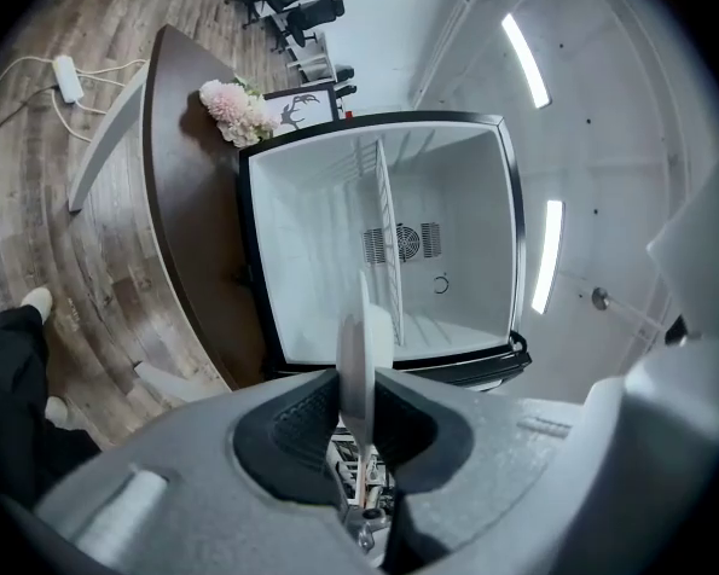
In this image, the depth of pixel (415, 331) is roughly 14.4 inches.
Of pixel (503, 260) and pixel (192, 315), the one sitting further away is pixel (503, 260).
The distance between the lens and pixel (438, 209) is 16.7 inches.
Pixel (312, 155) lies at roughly 10.2 inches from the camera.
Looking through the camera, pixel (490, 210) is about 10.8 inches away.
